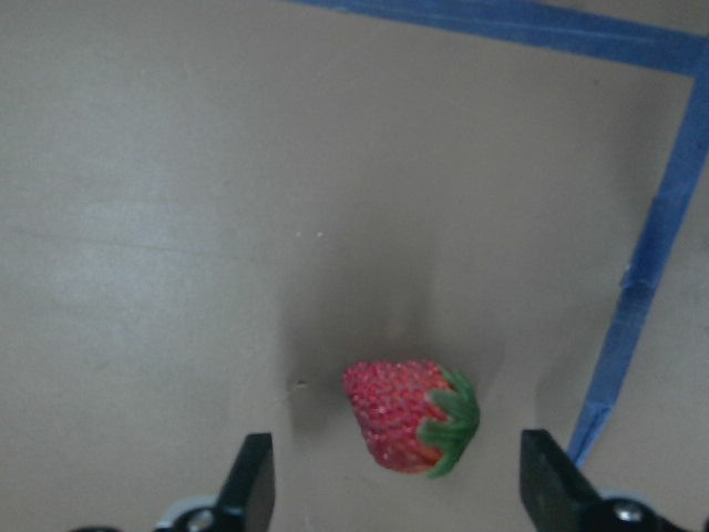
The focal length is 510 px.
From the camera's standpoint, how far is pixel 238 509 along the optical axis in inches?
4.44

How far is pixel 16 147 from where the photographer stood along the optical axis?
0.137 meters

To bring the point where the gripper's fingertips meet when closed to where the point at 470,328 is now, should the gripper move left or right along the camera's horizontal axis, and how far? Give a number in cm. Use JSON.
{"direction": "right", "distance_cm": 2.2}

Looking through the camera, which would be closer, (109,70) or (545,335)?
(109,70)

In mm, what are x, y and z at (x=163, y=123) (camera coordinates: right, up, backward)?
(-51, 38, -136)

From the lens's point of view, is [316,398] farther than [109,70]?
Yes

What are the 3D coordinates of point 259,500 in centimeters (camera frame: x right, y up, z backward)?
(-2.5, -5.9, -13.1)

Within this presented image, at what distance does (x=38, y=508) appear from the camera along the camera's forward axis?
0.169 meters

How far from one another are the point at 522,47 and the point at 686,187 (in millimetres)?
61

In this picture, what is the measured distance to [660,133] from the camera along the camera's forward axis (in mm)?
138

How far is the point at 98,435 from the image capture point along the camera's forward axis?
6.37 inches

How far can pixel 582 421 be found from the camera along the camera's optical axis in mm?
163

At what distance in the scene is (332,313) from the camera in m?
0.152

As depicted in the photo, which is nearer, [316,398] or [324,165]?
[324,165]

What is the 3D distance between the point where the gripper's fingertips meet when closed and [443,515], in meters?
0.034

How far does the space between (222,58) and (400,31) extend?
0.046 meters

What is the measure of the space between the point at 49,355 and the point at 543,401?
152 mm

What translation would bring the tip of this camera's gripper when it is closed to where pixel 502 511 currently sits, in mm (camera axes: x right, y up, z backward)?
(37, -24, -12)

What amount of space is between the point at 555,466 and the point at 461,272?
0.056m

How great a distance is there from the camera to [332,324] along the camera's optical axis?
153mm

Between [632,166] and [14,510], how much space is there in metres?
0.220

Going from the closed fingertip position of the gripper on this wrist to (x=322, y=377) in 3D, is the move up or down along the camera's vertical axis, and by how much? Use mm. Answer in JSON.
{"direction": "up", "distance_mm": 24}

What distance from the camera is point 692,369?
0.520ft

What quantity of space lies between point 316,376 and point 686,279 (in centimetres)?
11.3

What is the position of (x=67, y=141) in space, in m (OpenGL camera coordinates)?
(-0.077, 0.034, -0.137)
